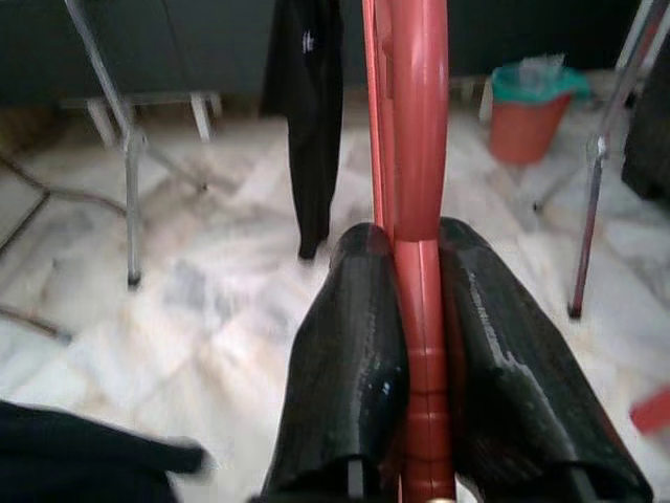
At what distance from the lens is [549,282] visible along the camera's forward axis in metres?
0.988

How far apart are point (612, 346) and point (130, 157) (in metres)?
1.141

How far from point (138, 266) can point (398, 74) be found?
110.6 cm

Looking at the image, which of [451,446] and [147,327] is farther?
[147,327]

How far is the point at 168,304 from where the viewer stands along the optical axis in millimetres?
999

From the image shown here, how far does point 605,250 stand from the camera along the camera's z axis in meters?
1.065

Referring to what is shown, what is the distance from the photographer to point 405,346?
63 mm

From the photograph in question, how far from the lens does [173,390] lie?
0.831 meters

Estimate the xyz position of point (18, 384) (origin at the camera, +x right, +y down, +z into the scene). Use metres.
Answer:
(-0.643, 0.277, 0.855)

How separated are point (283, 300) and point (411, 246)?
36.68 inches

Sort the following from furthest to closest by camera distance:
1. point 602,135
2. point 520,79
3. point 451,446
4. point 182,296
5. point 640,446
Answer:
point 520,79 > point 182,296 > point 602,135 > point 640,446 > point 451,446

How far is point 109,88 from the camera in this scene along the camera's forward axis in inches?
36.57

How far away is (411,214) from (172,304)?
101.8cm

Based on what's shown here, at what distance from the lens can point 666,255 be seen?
3.419ft

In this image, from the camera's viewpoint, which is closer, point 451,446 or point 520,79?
point 451,446

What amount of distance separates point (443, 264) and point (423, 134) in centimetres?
2.3

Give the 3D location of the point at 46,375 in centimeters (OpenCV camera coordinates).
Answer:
(-59.5, 26.4, 86.6)

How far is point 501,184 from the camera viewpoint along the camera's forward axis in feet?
4.323

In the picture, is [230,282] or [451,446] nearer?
[451,446]

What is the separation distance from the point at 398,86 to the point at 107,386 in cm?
95.4

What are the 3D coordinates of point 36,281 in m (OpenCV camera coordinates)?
(-0.769, 0.087, 1.081)

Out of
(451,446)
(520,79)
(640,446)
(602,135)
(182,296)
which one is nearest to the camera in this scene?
(451,446)

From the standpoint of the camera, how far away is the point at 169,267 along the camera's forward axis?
109.7 centimetres
